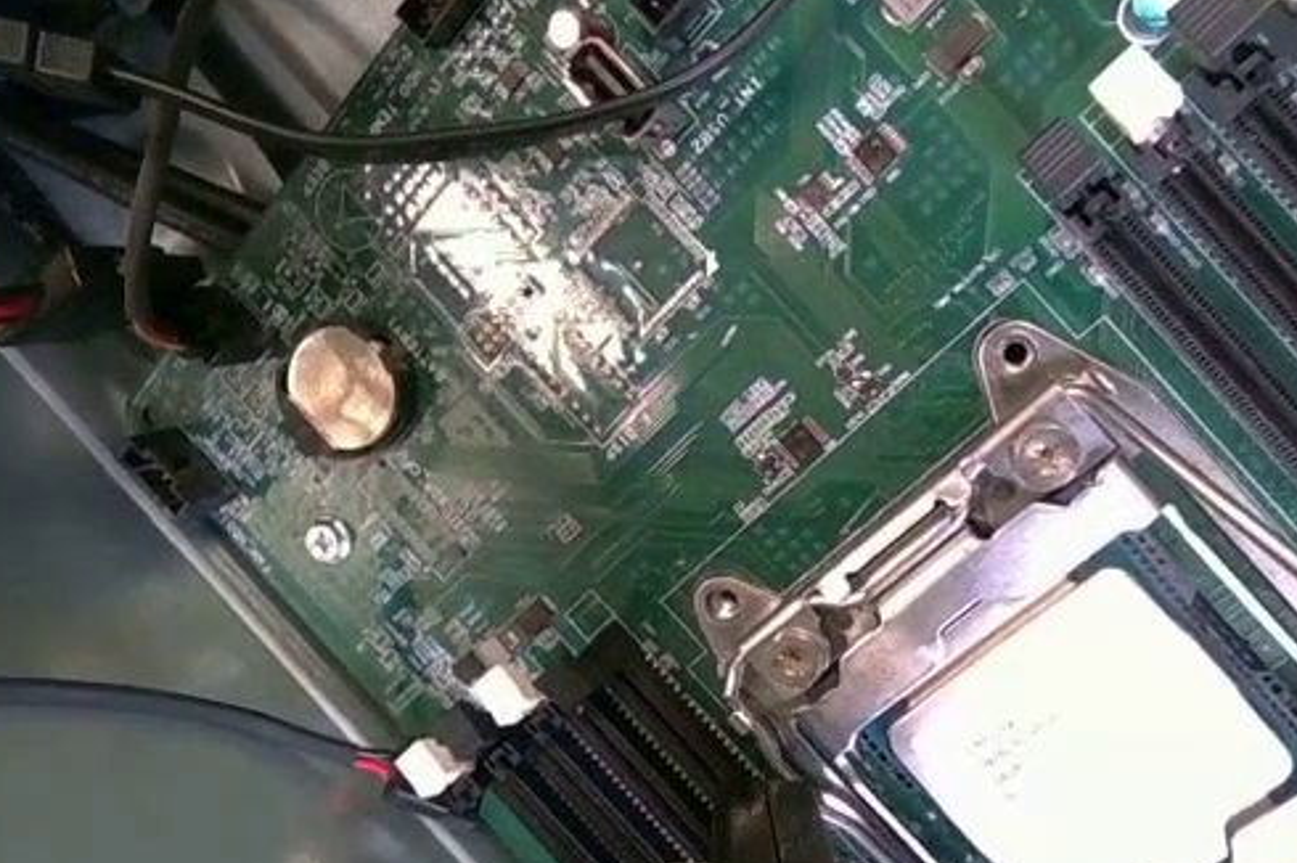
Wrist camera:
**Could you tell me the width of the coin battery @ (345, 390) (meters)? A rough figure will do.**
0.02 meters

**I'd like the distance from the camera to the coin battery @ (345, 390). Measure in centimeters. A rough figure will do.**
17 centimeters

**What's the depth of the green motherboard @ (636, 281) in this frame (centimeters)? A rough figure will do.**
15 centimeters

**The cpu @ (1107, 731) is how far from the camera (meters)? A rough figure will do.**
0.14 meters

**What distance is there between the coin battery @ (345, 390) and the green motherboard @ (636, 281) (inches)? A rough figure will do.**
2 inches

